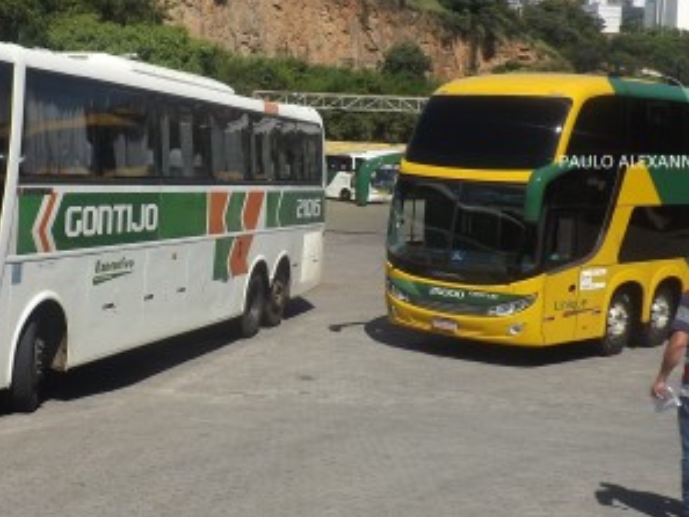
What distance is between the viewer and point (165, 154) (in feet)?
52.1

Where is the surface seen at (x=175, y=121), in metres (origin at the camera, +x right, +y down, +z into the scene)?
(-1.95, -1.58, 16.18)

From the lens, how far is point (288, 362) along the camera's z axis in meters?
17.4

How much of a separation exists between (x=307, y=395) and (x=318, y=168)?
8038 mm

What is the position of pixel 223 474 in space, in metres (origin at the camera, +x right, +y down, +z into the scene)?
(-0.88, 1.58, 10.28)

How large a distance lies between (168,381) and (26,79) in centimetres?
455

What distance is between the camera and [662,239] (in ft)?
67.8

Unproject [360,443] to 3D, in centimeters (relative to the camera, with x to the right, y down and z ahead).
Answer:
(13, 157, 1197)

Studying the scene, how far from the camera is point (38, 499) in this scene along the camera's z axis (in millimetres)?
9013

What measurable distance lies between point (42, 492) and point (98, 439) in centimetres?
228

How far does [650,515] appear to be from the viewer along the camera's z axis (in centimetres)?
950

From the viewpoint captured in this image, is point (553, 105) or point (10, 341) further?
point (553, 105)

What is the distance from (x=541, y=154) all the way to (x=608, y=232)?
1814mm

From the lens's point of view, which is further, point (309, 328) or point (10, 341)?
point (309, 328)

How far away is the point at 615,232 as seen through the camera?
19475 millimetres

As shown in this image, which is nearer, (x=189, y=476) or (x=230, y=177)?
(x=189, y=476)

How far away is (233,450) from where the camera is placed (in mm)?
11312

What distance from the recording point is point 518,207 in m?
18.2

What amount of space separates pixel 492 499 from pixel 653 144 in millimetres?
11392

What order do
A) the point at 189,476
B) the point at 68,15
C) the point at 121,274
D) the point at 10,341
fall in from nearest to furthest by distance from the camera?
the point at 189,476, the point at 10,341, the point at 121,274, the point at 68,15

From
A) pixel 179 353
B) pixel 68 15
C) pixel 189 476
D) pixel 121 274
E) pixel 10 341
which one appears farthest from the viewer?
pixel 68 15

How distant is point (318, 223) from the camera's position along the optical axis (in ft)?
75.0

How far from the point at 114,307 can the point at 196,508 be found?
230 inches
